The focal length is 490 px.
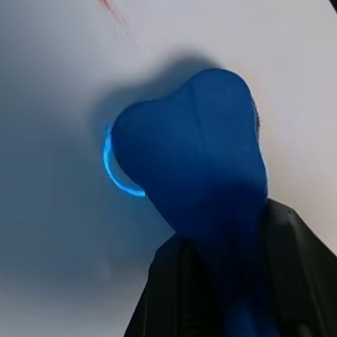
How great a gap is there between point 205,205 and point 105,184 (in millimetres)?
36

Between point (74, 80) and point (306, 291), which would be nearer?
point (306, 291)

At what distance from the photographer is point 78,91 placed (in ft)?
0.459

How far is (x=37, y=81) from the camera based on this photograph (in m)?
0.140

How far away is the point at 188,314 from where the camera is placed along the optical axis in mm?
98

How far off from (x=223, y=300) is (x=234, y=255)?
1.2 cm

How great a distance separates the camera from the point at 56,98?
0.462ft

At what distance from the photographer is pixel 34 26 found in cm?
13.6

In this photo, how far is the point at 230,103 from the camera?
0.409 ft

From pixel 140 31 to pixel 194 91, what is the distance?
0.92 inches

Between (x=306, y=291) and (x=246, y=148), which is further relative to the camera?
(x=246, y=148)

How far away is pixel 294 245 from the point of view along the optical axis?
0.325ft

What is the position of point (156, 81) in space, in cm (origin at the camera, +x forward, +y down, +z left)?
(13.7, -2.4, 0.3)

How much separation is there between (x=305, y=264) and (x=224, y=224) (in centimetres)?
3.3

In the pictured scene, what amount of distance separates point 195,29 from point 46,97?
0.045 meters

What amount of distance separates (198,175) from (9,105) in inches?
2.29

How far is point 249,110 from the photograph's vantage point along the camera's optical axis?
0.410 feet

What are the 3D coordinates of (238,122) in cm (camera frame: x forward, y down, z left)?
(12.4, -1.2, -1.8)

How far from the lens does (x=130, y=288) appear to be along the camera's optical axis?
156 mm

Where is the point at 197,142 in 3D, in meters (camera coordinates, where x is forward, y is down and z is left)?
(0.125, -0.006, -0.008)
